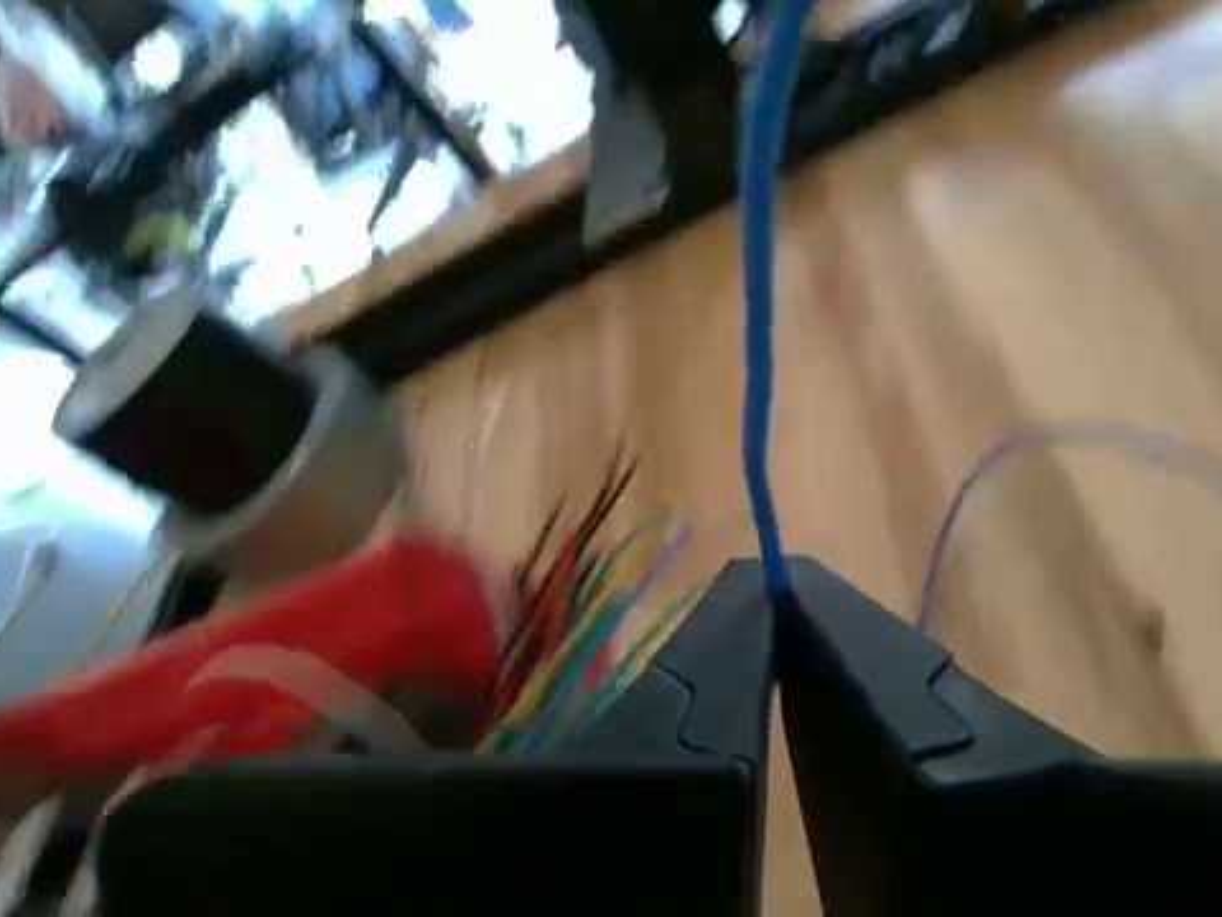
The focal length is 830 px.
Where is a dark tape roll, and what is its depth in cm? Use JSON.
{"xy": [187, 403], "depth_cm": 38.3}
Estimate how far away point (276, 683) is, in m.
0.25
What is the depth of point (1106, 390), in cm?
26.7
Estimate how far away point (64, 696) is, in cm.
29.6
